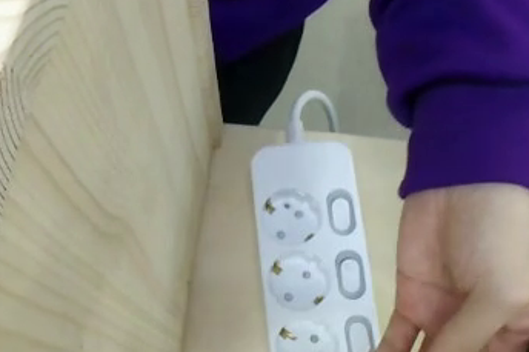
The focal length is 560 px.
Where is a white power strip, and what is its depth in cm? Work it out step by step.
Location: (322, 320)
Opposite edges: (263, 282), (369, 270)
Size in the image = √((369 − 263)² + (282 − 270)²) = 107 px
Physical size ≈ 6.6 cm
Distance from the camera = focal length × physical size / size in the image = 560 × 6.6 / 107 = 34.5 cm
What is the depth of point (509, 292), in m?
0.24
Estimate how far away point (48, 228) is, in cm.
12.9
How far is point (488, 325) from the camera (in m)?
0.24
